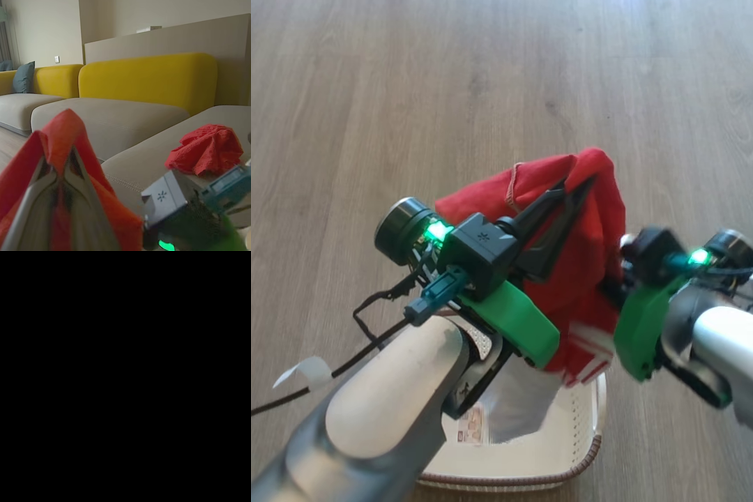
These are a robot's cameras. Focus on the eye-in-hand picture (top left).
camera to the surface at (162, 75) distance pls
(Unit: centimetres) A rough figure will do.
approx. 149 cm

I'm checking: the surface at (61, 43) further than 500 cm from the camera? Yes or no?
no

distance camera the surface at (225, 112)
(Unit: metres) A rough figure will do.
approx. 1.14 m

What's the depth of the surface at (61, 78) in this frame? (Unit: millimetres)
approx. 2114 mm

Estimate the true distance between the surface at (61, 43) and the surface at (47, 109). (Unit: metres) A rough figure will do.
approx. 1.29 m

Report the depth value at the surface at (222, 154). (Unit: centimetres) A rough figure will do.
approx. 58 cm

